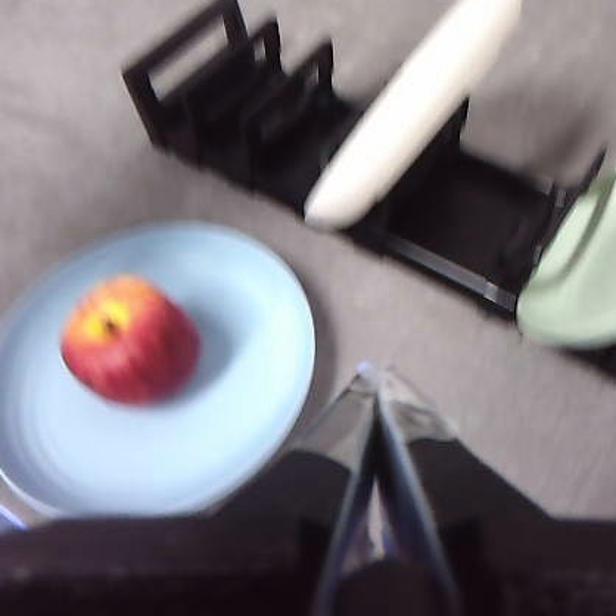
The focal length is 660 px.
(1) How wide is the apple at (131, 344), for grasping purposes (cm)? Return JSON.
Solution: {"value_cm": 7.5}
